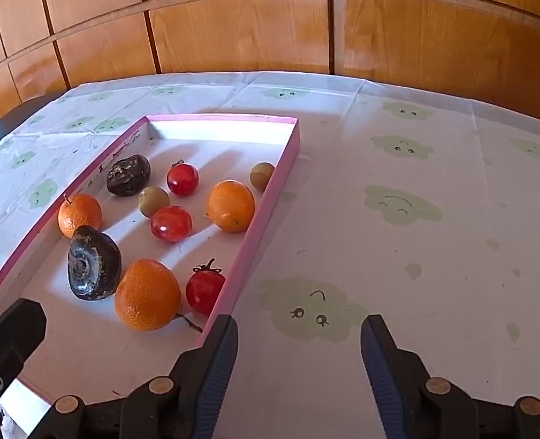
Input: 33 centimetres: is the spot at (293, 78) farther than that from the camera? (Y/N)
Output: Y.
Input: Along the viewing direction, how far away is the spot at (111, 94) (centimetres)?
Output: Approximately 57.0 centimetres.
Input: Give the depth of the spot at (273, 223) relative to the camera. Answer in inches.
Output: Approximately 10.0 inches.
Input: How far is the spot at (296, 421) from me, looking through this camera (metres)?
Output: Approximately 0.145 metres.
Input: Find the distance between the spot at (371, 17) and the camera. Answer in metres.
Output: Approximately 0.421 metres.
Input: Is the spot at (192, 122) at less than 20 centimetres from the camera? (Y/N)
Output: N.
